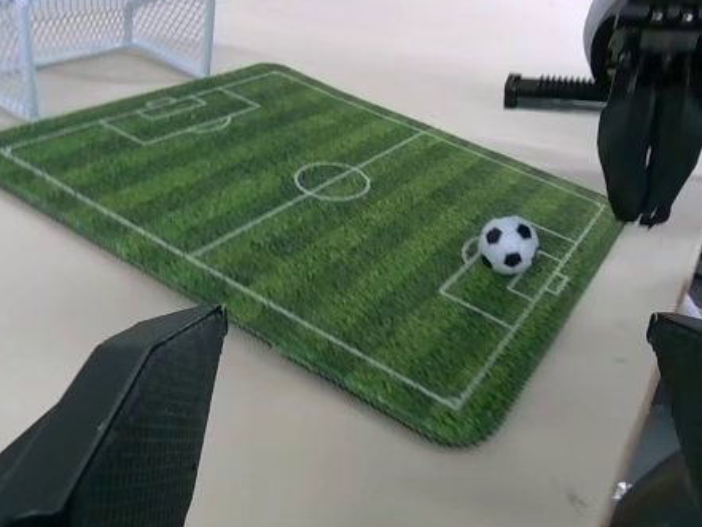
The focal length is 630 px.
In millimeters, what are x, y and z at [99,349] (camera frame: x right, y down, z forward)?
(-30, 10, 77)

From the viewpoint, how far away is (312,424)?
0.539 feet

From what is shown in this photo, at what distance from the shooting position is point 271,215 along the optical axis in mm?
245

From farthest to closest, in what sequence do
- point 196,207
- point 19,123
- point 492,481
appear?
point 19,123
point 196,207
point 492,481

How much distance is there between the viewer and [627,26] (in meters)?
0.215

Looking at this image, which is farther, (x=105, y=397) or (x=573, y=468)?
(x=573, y=468)

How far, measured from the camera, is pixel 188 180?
258mm

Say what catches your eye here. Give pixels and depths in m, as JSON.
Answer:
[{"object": "tiny black-and-white soccer ball", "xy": [508, 244], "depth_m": 0.232}]

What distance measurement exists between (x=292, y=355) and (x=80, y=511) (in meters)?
0.123

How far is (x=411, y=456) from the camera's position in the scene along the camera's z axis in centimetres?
15.9

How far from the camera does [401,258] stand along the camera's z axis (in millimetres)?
233

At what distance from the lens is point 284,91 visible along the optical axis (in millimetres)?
358

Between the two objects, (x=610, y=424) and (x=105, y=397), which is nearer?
(x=105, y=397)

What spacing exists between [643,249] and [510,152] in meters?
0.097

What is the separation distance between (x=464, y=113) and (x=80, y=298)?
0.837ft

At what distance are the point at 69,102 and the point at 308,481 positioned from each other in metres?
0.236

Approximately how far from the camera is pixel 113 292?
198mm

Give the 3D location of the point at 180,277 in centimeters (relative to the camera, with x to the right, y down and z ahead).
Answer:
(-5.5, 0.5, 20.5)
